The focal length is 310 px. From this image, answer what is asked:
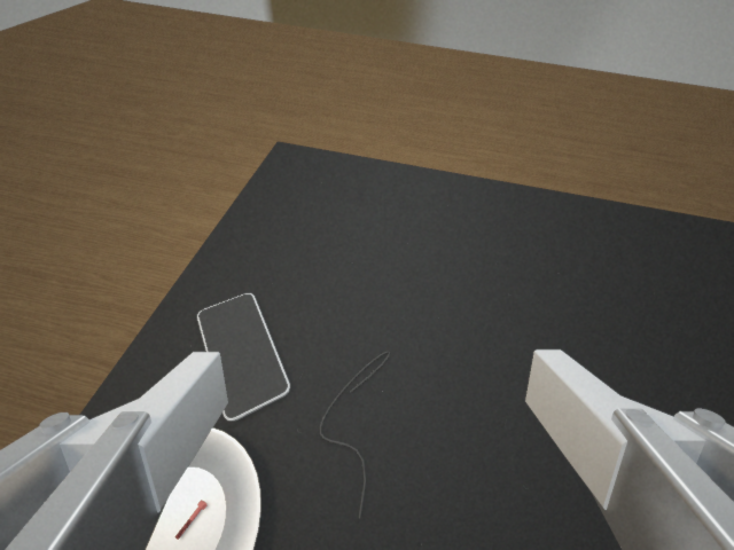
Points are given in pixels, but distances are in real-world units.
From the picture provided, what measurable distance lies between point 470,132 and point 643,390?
8.597 ft

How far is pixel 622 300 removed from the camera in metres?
0.483

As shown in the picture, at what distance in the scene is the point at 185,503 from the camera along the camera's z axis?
0.299m

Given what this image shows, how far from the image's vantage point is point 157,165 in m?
2.071

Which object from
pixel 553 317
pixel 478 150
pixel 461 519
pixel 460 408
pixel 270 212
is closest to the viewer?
pixel 461 519

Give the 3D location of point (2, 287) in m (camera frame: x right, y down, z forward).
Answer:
(-1.719, 0.057, 1.460)

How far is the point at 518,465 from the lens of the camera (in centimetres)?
34.0

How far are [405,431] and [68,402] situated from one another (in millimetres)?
1482

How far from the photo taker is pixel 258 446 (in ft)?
1.100

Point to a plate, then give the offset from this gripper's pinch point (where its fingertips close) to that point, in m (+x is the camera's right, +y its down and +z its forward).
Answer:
[223,495], offset (-0.145, 0.184, 0.204)

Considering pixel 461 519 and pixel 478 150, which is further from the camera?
pixel 478 150

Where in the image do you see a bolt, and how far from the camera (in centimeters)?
(190, 519), 28.8 centimeters

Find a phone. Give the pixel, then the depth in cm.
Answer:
(243, 355), 38.5 cm

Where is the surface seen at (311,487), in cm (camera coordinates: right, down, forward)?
(-5.7, 21.8, 31.6)

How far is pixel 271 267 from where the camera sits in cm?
47.9

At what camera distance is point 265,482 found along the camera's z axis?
316mm

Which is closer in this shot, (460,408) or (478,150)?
(460,408)

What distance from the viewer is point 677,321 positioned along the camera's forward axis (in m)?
0.467

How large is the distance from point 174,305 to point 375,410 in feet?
1.012

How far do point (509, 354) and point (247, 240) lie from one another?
0.434 metres
